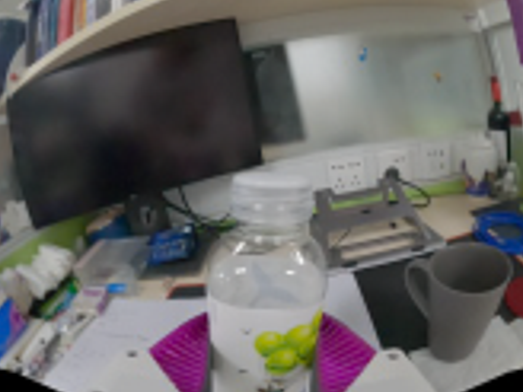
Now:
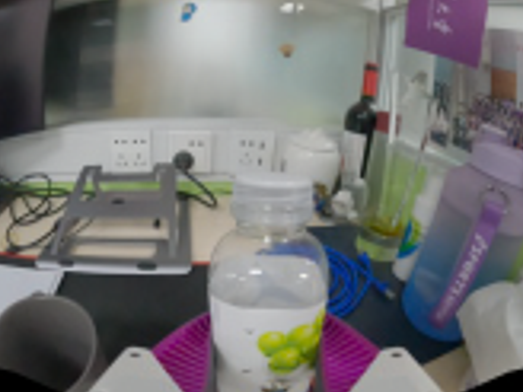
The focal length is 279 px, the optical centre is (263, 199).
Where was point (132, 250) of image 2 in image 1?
[393, 244]
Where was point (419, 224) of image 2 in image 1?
out of view
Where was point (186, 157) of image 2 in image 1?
[394, 172]
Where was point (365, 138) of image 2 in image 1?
[505, 133]
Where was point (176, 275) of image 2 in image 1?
[439, 250]
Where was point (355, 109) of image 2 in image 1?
[492, 113]
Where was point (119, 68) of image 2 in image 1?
[319, 105]
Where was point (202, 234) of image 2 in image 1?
[432, 224]
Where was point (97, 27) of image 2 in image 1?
[286, 70]
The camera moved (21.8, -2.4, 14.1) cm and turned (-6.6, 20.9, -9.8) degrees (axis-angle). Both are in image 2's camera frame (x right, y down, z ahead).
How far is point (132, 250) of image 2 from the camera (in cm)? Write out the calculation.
Same point in image 1: (393, 244)
Lens distortion: too large to triangulate
Depth ≈ 34.4 cm
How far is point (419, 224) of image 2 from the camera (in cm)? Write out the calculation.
Same point in image 1: out of view, so can't triangulate
Depth ≈ 30.0 cm
